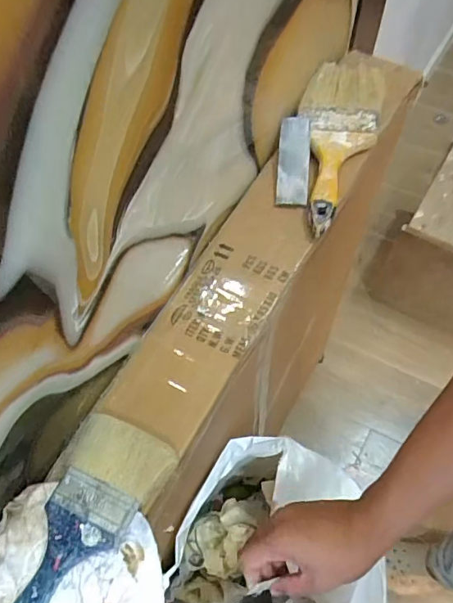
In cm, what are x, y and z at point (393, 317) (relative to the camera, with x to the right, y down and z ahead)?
(48.5, 6.0, 146.9)

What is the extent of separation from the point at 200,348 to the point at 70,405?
0.141 m

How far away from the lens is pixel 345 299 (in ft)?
5.075

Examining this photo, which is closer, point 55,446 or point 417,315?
point 55,446

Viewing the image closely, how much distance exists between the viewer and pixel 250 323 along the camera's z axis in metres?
0.511

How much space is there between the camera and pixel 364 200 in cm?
158.6

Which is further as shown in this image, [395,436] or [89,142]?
[395,436]

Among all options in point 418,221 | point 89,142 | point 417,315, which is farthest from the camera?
point 417,315

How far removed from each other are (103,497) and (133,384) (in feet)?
0.394

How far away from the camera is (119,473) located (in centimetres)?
40.9

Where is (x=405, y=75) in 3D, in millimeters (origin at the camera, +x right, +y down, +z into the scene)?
(227, -282, 697)

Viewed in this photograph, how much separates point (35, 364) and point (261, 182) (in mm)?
353

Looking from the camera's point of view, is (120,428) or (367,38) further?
(367,38)

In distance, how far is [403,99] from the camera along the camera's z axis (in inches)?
26.87

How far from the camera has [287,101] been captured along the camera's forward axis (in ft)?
2.773

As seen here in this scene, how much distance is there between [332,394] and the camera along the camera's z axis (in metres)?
1.358

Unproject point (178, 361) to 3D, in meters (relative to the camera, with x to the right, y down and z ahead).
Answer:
(-0.049, 0.064, 0.493)

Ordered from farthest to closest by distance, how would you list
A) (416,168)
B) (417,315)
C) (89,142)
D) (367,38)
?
(416,168), (417,315), (367,38), (89,142)

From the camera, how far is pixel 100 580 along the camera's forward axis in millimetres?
376

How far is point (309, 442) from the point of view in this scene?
1.294 meters

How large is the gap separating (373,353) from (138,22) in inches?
48.30

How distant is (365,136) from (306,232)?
5.60 inches

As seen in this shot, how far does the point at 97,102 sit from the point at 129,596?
36.8 cm
